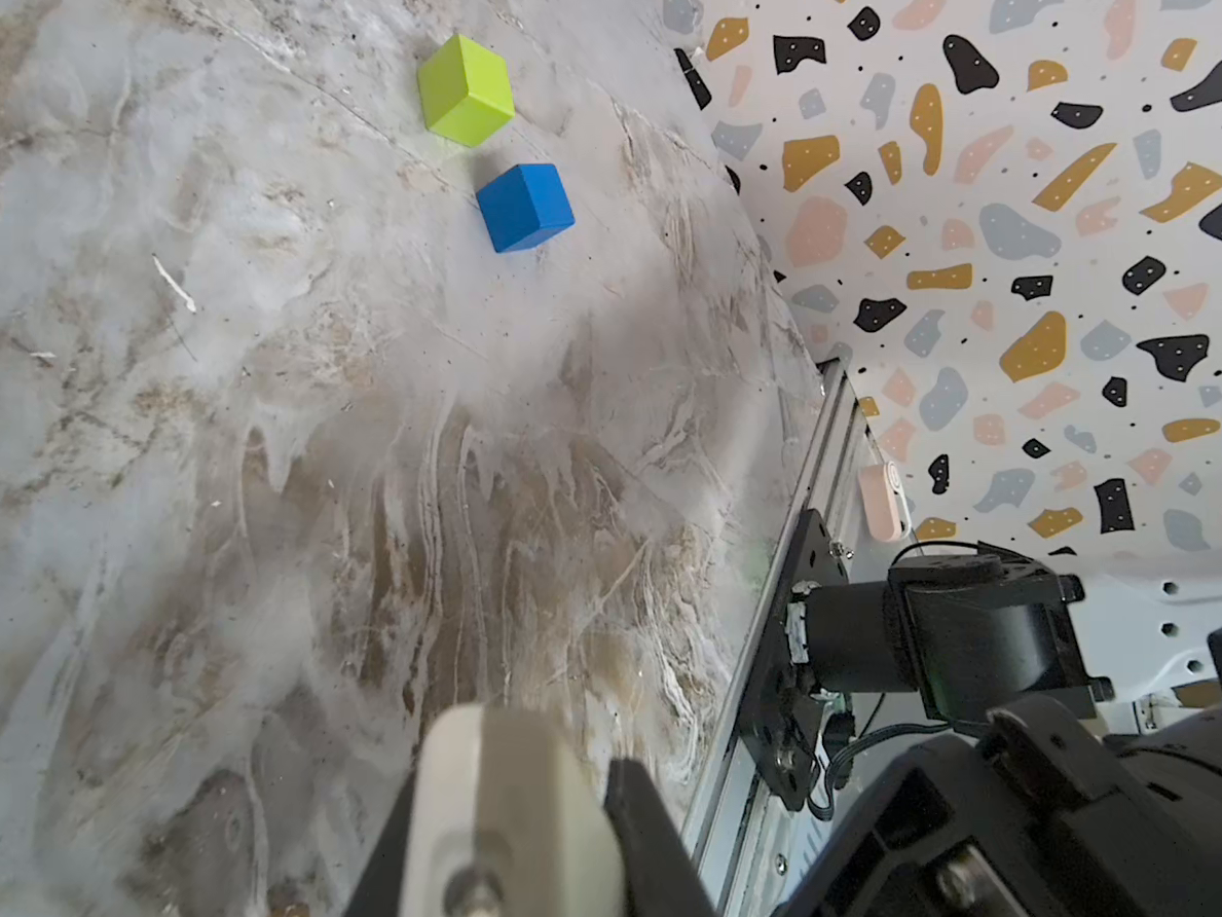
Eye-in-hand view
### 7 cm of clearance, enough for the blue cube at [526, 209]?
Yes

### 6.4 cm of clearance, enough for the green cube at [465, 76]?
Yes

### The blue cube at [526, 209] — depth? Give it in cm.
31.9

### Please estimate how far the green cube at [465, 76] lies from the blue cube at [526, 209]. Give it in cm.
5.9

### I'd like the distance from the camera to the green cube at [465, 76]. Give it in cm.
30.2

